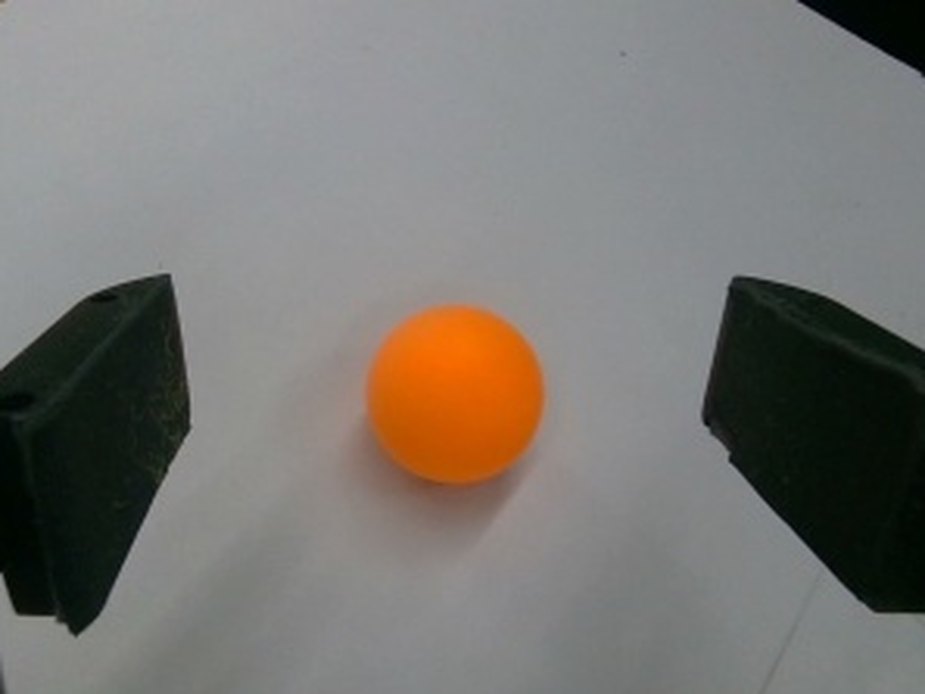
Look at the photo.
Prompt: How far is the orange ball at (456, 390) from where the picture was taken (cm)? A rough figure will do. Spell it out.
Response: fourteen centimetres

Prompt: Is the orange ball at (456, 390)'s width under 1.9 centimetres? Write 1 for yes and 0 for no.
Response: 0

